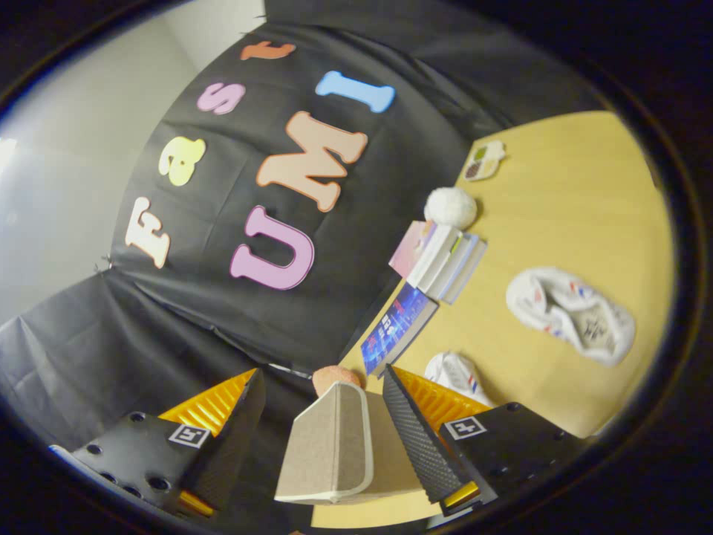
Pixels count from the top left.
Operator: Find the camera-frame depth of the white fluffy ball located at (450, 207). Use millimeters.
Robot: The camera is 542 millimeters from the white fluffy ball located at (450, 207).
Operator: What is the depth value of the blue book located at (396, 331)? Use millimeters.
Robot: It's roughly 597 millimeters from the lens.
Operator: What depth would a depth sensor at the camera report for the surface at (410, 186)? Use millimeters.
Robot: About 833 millimeters from the camera.
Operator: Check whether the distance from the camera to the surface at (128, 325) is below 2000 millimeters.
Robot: yes
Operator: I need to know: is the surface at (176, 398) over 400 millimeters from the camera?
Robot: yes
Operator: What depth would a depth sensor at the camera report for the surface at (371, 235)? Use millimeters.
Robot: 880 millimeters or so.
